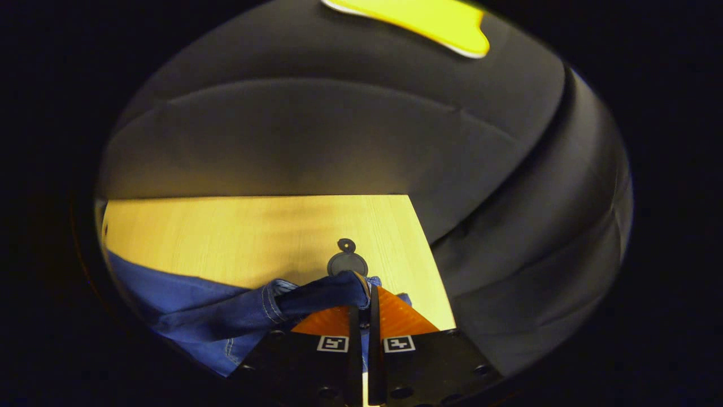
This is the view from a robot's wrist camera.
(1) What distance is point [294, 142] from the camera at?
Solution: The estimated depth of point [294, 142] from the camera is 21.0cm.
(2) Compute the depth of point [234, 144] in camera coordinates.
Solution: Relative to the camera, point [234, 144] sits at a depth of 18.9cm.
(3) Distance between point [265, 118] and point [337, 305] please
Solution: Point [337, 305] lies at a distance from point [265, 118] of about 23.2cm.
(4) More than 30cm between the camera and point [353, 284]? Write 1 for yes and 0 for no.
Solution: 0
